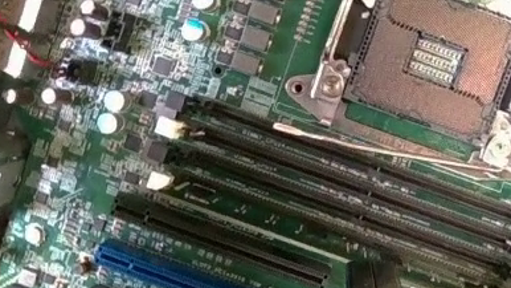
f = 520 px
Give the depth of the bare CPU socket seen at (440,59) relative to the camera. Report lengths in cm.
20.4 centimetres from the camera.
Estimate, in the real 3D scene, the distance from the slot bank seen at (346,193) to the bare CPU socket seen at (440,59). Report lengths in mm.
My estimate is 64 millimetres.
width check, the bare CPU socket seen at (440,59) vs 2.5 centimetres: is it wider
Yes
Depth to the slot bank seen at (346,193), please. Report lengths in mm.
Maybe 207 millimetres.
